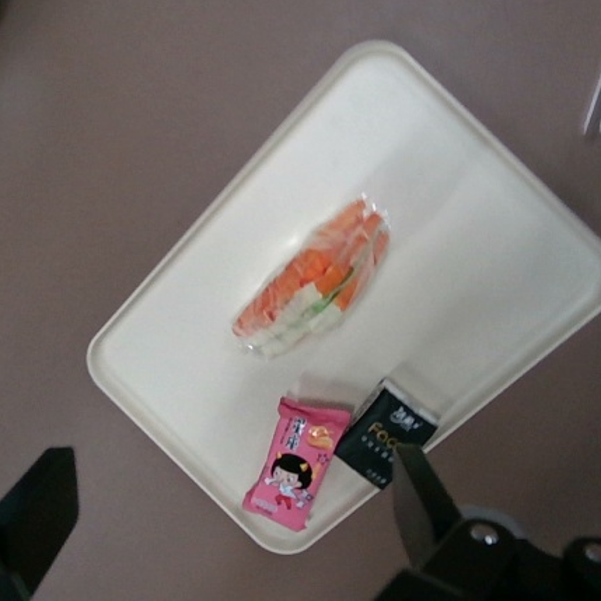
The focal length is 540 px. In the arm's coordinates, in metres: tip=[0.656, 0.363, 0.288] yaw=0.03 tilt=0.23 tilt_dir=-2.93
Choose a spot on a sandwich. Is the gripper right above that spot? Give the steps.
Sandwich: pixel (314, 280)
Going straight down, the gripper lands at: (327, 298)
Gap right in the picture ≈ -0.009 m
Gap up in the picture ≈ 0.010 m
Picture right, in the arm's axes = (cos(yaw), sin(yaw)) = (cos(0.03), sin(0.03)) = (1.000, 0.030)
Picture up, in the arm's axes = (-sin(yaw), cos(yaw)) = (-0.030, 1.000)
Move = gap right × picture right + gap up × picture up = -0.009 × (1.000, 0.030) + 0.010 × (-0.030, 1.000) = (-0.009, 0.010) m
Goal = tip + move = (0.656, 0.363) + (-0.009, 0.010) = (0.647, 0.373) m
Distance to move = √((-0.009)² + 0.010²) = 0.013 m
Lined up (within 0.02 m)? 0.013 < 0.02, so yes
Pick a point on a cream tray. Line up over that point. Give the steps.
Cream tray: pixel (478, 266)
Going straight down, the gripper lands at: (327, 298)
Gap right in the picture ≈ 0.103 m
Gap up in the picture ≈ 0.004 m
Picture right, in the arm's axes = (cos(yaw), sin(yaw)) = (cos(0.03), sin(0.03)) = (1.000, 0.030)
Picture up, in the arm's axes = (-sin(yaw), cos(yaw)) = (-0.030, 1.000)
Move = gap right × picture right + gap up × picture up = 0.103 × (1.000, 0.030) + 0.004 × (-0.030, 1.000) = (0.103, 0.007) m
Goal = tip + move = (0.656, 0.363) + (0.103, 0.007) = (0.759, 0.370) m
Distance to move = √(0.103² + 0.007²) = 0.103 m
Lined up to begin with (within 0.02 m)? 0.103 ≥ 0.02, so no
